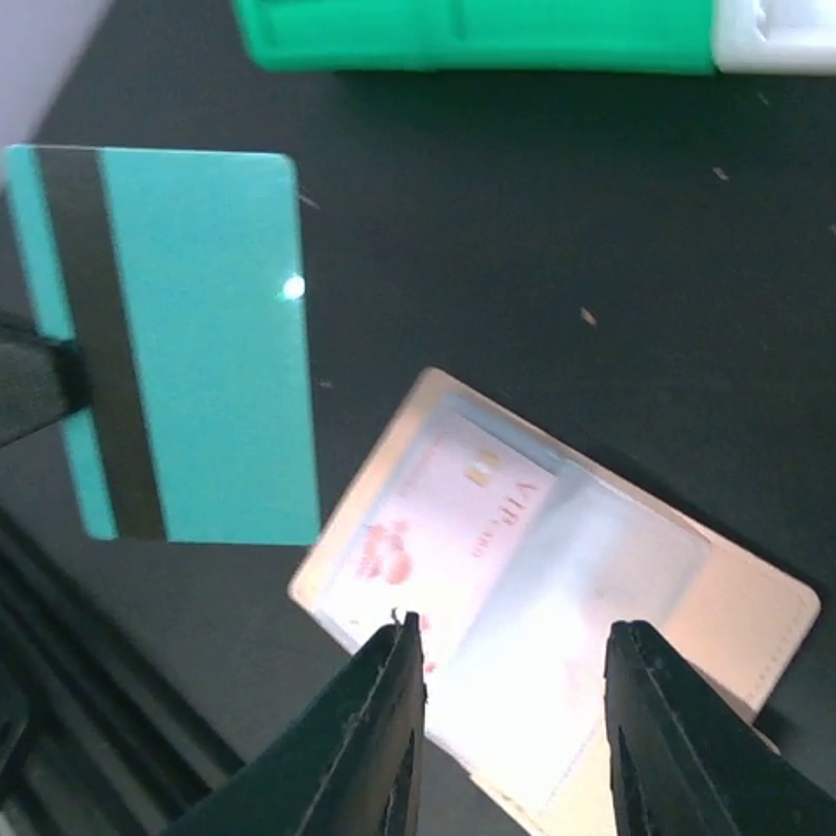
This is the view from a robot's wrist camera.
- A time-of-flight sensor at the camera times light round trips. Which gives the shorter round trip: the pale pink credit card at <438, 540> or the teal credit card at <162, 262>?
- The teal credit card.
- Suppose someone stood far beyond both objects, looking straight back toward the camera. Which would be farther from them, the pale pink credit card at <438, 540> or the teal credit card at <162, 262>?
- The teal credit card.
- Which appears later when sweeping across the photo from right to left, the pale pink credit card at <438, 540> or the teal credit card at <162, 262>?
- The teal credit card.
- If you pull the teal credit card at <162, 262> toward the centre of the photo, on which side of it are you, left or right?
- Right.
